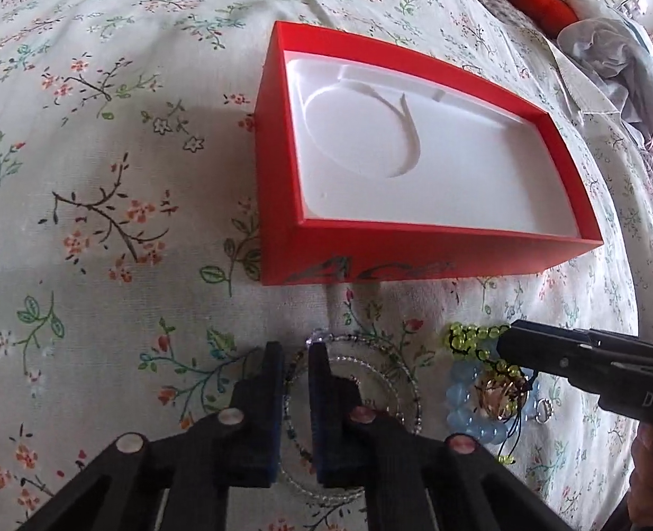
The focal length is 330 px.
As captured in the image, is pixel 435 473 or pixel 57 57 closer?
pixel 435 473

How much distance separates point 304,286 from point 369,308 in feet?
0.10

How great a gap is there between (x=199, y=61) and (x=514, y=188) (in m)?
0.17

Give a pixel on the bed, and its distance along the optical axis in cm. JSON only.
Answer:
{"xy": [44, 203], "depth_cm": 9.2}

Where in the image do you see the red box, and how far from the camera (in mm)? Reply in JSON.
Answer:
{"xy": [413, 251], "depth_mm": 105}

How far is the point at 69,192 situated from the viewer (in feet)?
0.32

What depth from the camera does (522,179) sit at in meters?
0.14

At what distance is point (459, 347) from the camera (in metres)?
0.14

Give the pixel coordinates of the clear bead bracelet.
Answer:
(417, 401)

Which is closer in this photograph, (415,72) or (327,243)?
(327,243)

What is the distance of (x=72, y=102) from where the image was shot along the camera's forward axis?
11.1cm

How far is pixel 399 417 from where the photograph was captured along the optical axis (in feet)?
0.42

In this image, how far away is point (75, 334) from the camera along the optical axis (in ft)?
0.30

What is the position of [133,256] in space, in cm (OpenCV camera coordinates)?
(-7.1, -0.4, 10.6)

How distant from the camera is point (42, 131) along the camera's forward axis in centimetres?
10.2

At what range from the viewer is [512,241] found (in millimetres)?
105

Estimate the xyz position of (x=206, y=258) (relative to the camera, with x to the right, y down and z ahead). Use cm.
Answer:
(-4.5, -0.3, 11.8)

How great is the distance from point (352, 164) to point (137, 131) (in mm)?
95

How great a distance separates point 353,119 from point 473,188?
0.196 ft

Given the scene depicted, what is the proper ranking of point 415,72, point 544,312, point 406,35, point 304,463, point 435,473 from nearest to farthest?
point 435,473
point 304,463
point 415,72
point 544,312
point 406,35
